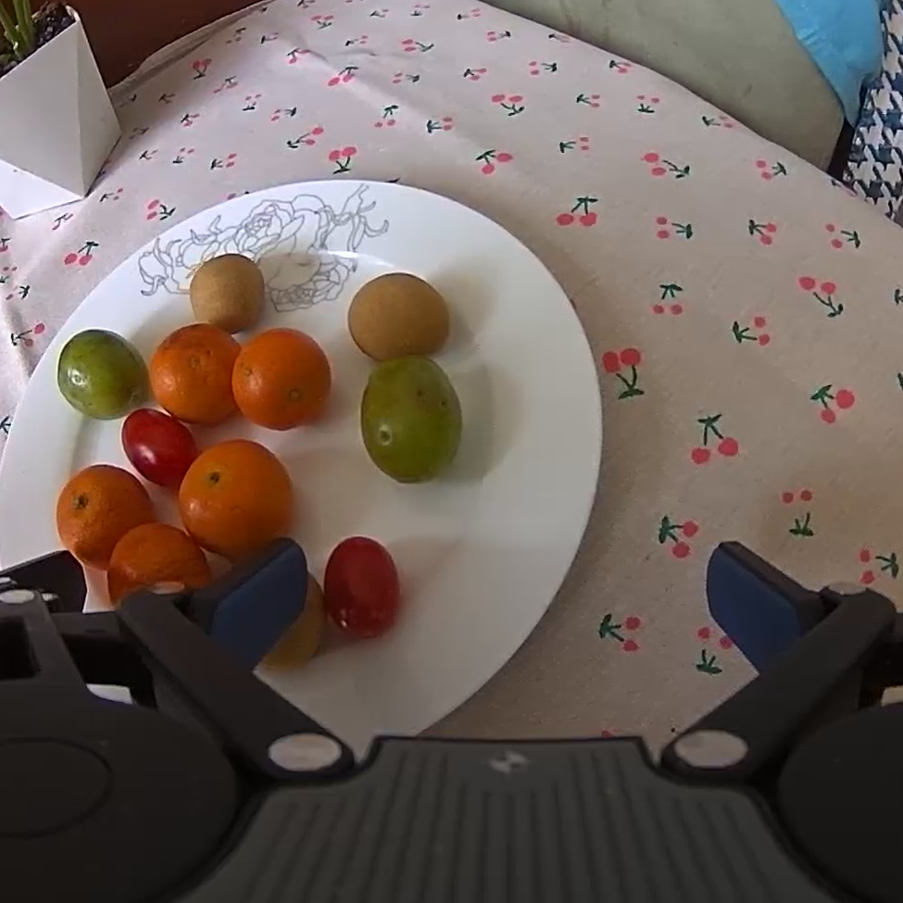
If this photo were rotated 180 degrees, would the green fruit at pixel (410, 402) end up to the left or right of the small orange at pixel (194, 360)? left
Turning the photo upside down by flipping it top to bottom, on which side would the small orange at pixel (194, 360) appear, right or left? left
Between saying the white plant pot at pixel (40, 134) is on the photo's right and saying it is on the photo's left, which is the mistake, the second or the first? the first
